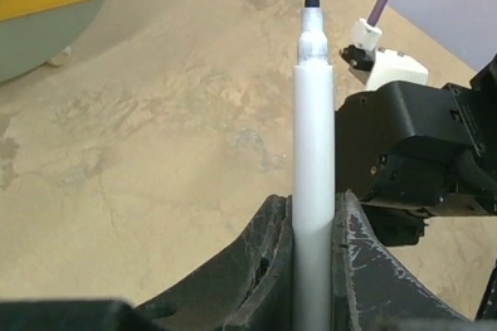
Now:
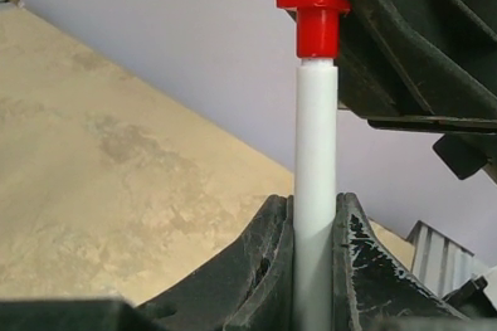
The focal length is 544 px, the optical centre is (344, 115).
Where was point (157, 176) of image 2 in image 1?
[294, 27]
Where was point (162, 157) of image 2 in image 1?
[299, 8]
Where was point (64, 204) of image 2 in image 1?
[210, 46]
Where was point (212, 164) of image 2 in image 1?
[346, 18]
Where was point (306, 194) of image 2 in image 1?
moved
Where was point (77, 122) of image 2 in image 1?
out of view
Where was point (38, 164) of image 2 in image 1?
[186, 5]
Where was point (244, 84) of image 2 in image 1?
out of view
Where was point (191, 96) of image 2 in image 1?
out of view
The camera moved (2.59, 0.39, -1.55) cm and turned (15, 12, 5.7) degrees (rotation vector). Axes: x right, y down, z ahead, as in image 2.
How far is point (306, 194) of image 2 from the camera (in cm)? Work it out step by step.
Same point in image 1: it moved, so can't triangulate
Estimated depth ≈ 11.3 cm
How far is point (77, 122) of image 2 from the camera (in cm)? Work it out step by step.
Same point in image 1: out of view, so can't triangulate
Estimated depth ≈ 67.1 cm
